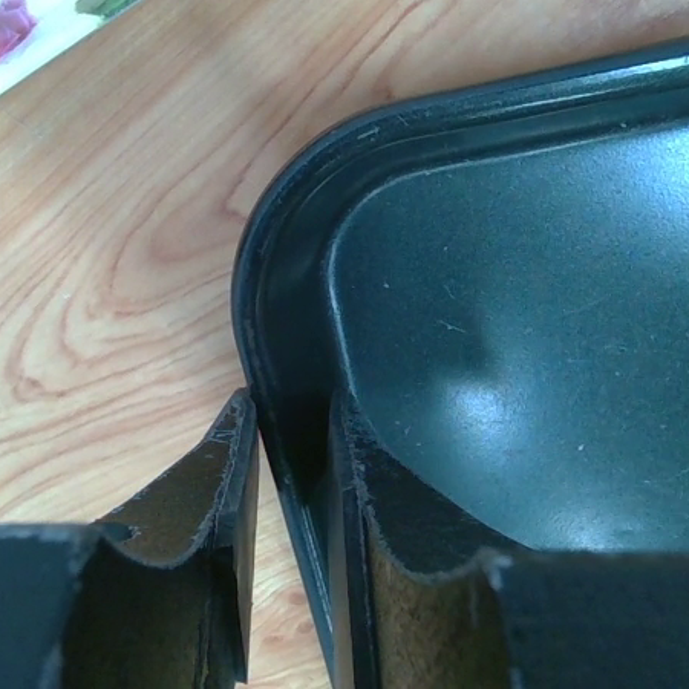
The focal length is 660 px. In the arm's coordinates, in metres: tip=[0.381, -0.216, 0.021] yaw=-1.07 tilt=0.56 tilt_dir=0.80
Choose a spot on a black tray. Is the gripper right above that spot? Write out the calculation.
Black tray: at (588, 264)
Where the gripper would land: (298, 396)
Gap right in the picture ≈ 0.059 m
Gap up in the picture ≈ 0.034 m
Picture right, in the arm's axes = (cos(yaw), sin(yaw)) = (cos(-1.07), sin(-1.07)) = (0.480, -0.877)
Picture up, in the arm's axes = (-sin(yaw), cos(yaw)) = (0.877, 0.480)
Move = gap right × picture right + gap up × picture up = 0.059 × (0.480, -0.877) + 0.034 × (0.877, 0.480) = (0.058, -0.035) m
Target = tip + move = (0.381, -0.216) + (0.058, -0.035) = (0.439, -0.251) m
Distance to move = √(0.058² + (-0.035)²) = 0.068 m
Lined up (within 0.02 m)? 0.068 ≥ 0.02, so no
